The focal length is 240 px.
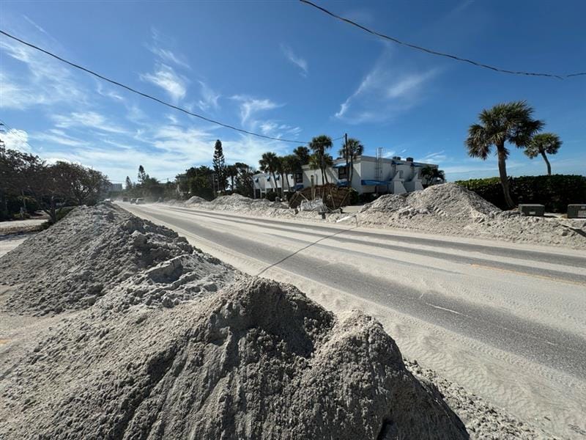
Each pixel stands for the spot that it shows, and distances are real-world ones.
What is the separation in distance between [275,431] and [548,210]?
2532cm

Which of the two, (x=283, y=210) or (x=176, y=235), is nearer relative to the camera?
(x=176, y=235)

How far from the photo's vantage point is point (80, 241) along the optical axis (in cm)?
736

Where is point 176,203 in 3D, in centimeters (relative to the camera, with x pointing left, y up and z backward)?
(2741, 389, -5684)

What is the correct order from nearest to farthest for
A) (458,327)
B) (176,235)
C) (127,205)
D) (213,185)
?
(458,327), (176,235), (127,205), (213,185)

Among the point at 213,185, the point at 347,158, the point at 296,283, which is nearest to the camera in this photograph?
the point at 296,283

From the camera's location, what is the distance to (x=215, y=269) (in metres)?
5.42

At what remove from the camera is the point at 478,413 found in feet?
7.11

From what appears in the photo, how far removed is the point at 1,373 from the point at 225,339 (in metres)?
3.07

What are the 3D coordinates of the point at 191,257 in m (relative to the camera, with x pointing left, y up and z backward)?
(2.21, -0.81, -5.24)

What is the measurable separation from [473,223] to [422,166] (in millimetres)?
39459

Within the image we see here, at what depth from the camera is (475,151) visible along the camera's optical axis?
1770 cm

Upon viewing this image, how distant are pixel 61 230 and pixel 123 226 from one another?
5.31 metres

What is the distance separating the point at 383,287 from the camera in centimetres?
546

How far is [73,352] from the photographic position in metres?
2.88

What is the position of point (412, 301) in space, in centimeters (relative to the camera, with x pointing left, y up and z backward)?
(-238, -161, -478)

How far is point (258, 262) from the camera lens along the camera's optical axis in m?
7.94

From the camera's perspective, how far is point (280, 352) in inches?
82.0

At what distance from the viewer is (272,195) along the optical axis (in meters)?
46.7

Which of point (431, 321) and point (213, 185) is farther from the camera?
point (213, 185)

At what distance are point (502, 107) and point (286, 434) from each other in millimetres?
22651

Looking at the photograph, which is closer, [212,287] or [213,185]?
[212,287]

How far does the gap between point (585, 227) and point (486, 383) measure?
10707mm
